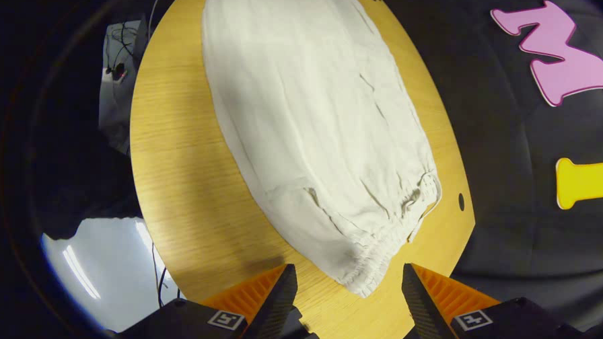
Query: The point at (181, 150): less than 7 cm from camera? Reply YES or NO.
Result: NO
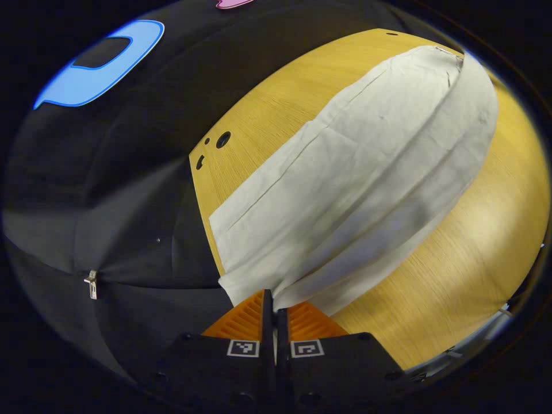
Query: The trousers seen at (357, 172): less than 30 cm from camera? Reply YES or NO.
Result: YES
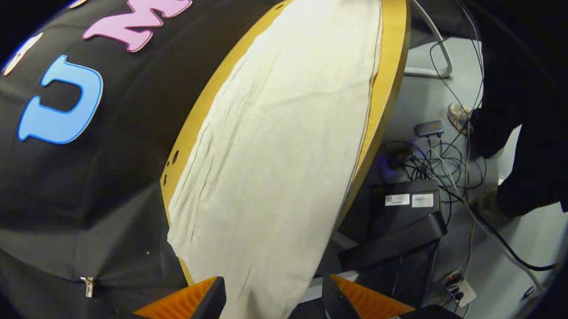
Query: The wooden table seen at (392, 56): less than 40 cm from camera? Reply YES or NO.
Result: YES
